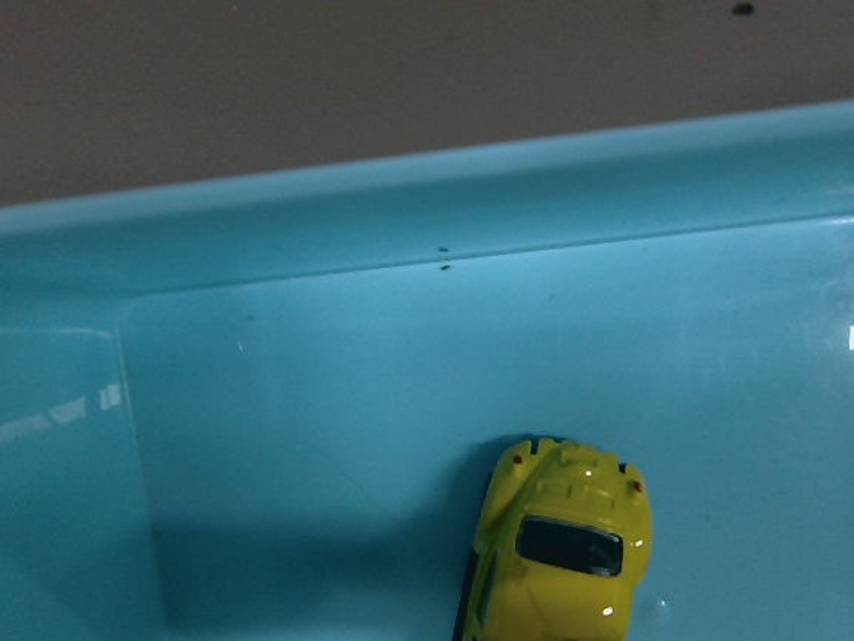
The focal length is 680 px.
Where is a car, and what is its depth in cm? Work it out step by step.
Pixel: (560, 551)
Edge pixels: (468, 567), (631, 603)
Size in pixels = √((631 - 468)² + (603 - 567)²) = 167 px
Physical size ≈ 4.4 cm
Distance from the camera = focal length · physical size / size in pixels = 680 · 4.4 / 167 = 17.9 cm
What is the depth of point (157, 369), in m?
0.207
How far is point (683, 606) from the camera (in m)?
0.205
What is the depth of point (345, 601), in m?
0.211
